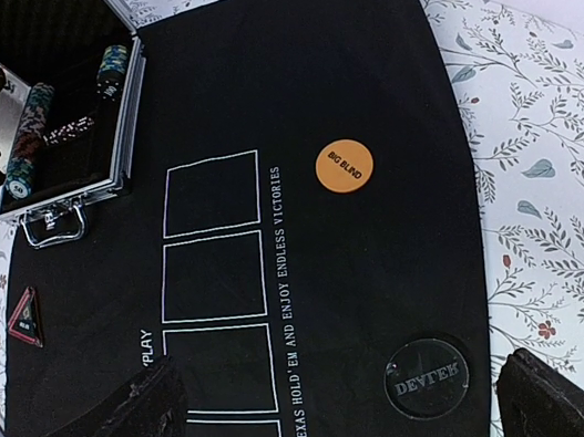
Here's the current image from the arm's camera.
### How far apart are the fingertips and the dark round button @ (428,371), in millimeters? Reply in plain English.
From the end effector fingertips to the dark round button @ (428,371) it is 178 mm.

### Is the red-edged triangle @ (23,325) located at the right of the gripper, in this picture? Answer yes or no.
No.

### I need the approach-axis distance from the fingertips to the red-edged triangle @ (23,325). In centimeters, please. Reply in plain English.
The axial distance from the jaws to the red-edged triangle @ (23,325) is 14.1 cm.

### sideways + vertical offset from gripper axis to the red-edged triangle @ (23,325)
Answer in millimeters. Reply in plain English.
Aligning the claw with the red-edged triangle @ (23,325) in the end effector's frame takes 344 mm left and 177 mm down.

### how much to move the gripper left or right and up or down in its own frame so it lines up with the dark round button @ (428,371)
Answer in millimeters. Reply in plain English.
The in-plane displacement from the gripper axis to the dark round button @ (428,371) amounts to 63 mm right and 133 mm down.

